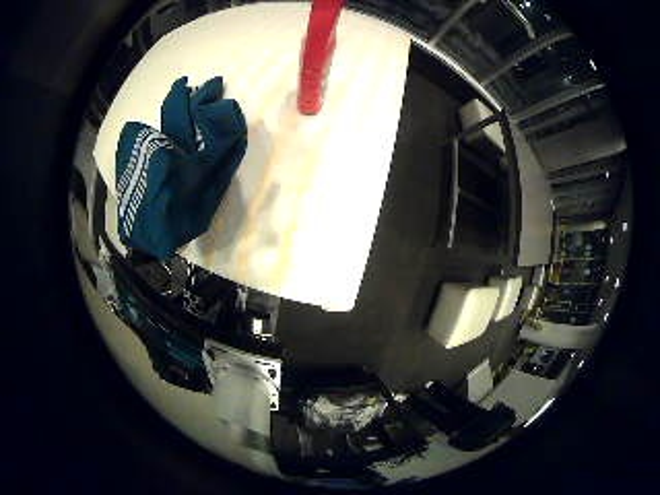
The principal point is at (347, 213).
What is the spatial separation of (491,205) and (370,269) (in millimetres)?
1577

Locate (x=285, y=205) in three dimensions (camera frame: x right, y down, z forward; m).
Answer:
(-0.105, 0.000, 0.239)

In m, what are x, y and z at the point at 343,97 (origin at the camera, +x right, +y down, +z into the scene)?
(-0.015, -0.231, 0.292)

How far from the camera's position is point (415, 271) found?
101.5 centimetres

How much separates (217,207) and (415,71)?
216.8 centimetres

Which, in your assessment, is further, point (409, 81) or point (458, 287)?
point (409, 81)

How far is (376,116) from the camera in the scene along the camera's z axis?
308 millimetres

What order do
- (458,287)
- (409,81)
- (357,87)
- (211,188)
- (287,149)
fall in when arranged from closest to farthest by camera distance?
(211,188) → (287,149) → (357,87) → (458,287) → (409,81)

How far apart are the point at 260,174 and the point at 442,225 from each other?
1.277m

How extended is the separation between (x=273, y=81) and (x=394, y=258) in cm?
107.0

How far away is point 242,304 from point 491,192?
230.8 centimetres

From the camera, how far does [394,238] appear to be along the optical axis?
1.001m

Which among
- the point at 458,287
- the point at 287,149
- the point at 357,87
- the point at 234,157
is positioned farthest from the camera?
the point at 458,287

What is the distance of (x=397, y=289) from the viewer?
3.160ft

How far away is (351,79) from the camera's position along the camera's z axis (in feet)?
1.003

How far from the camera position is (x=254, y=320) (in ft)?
1.428

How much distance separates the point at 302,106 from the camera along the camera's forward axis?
0.236 m

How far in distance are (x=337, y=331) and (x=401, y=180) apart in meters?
1.121

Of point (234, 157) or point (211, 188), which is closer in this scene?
point (211, 188)

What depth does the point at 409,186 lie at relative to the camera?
1.078 metres

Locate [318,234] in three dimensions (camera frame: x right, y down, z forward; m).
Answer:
(-0.052, 0.047, 0.248)

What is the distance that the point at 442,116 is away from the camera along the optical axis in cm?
131.6

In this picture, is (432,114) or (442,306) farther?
(432,114)
